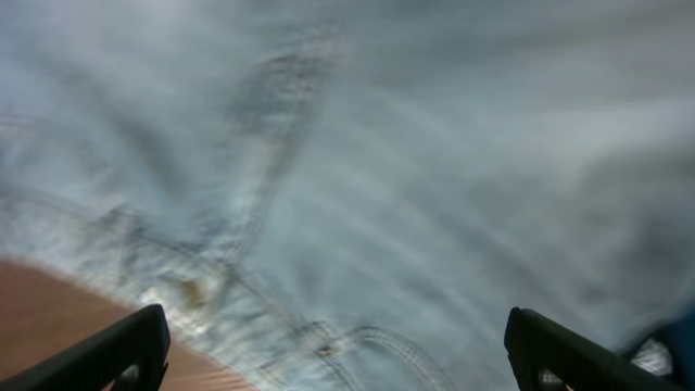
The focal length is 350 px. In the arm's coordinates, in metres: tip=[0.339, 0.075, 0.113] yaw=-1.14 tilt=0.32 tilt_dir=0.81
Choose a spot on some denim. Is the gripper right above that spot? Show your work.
Denim: at (339, 173)
Spot straight below the gripper: (369, 223)
Error right in the picture ≈ -0.020 m
Error up in the picture ≈ 0.031 m
Picture right, in the arm's axes = (cos(yaw), sin(yaw)) = (cos(-1.14), sin(-1.14)) = (0.418, -0.909)
Picture up, in the arm's axes = (-sin(yaw), cos(yaw)) = (0.909, 0.418)
Move = error right × picture right + error up × picture up = -0.020 × (0.418, -0.909) + 0.031 × (0.909, 0.418) = (0.020, 0.031) m
New position = tip + move = (0.339, 0.075) + (0.020, 0.031) = (0.359, 0.106) m
Length of the move = √(0.020² + 0.031²) = 0.037 m
Lined up (within 0.02 m)? 0.037 ≥ 0.02, so no
